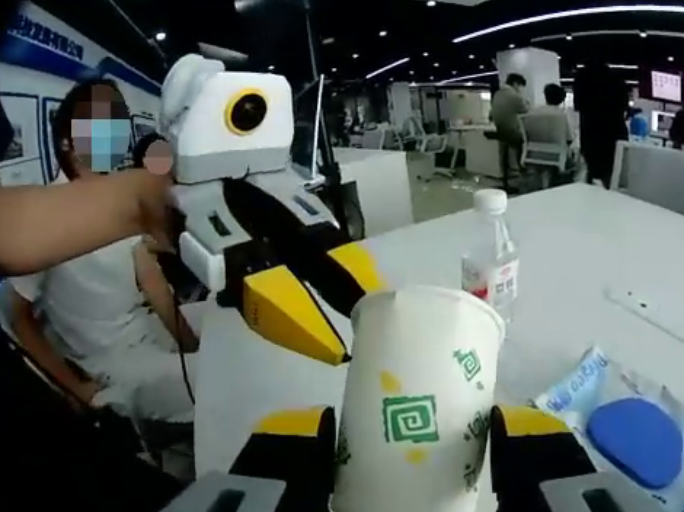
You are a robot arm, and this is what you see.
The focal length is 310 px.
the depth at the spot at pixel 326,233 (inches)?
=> 6.1in
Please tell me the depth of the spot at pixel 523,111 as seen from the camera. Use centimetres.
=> 261.9cm
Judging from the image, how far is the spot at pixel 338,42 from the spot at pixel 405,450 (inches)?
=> 242.3in
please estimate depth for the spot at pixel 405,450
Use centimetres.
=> 7.5cm
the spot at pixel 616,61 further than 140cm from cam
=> yep
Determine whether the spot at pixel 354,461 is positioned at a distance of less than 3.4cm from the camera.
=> nope
